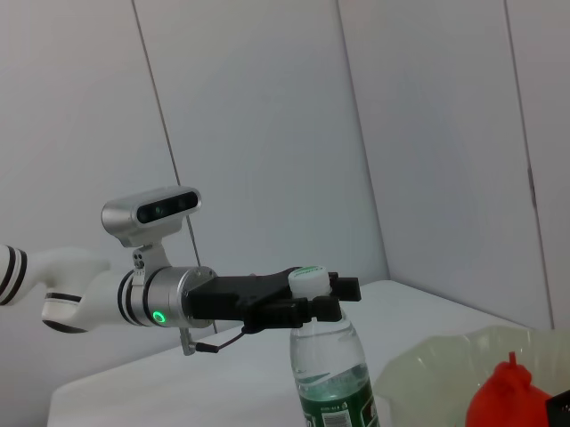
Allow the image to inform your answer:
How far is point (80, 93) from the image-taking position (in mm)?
808

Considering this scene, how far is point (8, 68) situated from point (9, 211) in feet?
0.670

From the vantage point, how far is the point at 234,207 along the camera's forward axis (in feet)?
3.000

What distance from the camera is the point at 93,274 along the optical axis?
537 millimetres

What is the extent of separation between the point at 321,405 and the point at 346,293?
0.101 m

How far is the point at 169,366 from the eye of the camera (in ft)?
2.650

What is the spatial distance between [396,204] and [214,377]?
0.421m

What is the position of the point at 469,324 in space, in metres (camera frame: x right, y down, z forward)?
(0.245, 0.151, 0.743)

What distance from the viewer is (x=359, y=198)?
999 mm

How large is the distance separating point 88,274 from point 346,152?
22.25 inches

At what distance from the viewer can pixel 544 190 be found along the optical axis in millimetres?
619

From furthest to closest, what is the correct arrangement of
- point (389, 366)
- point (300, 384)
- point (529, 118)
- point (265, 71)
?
1. point (265, 71)
2. point (529, 118)
3. point (389, 366)
4. point (300, 384)

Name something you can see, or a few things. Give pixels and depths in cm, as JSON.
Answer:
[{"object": "bottle", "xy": [333, 378], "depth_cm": 41.1}]

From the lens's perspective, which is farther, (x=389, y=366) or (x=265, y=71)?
(x=265, y=71)

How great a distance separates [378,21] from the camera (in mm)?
841

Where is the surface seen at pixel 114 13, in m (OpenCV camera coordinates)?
(-0.265, -0.302, 0.817)

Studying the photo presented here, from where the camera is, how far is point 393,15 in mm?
801
